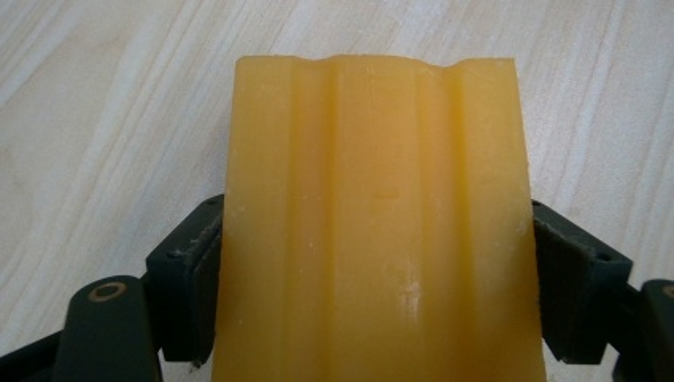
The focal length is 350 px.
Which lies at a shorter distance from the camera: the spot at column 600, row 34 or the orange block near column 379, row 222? The orange block near column 379, row 222
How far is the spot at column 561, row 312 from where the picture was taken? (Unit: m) 0.071 m
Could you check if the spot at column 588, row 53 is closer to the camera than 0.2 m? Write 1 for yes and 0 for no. 1
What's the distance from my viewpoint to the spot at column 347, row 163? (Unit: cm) 7.3 cm
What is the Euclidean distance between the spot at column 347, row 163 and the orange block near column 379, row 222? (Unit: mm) 14 mm
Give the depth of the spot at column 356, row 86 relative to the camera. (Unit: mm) 76 mm
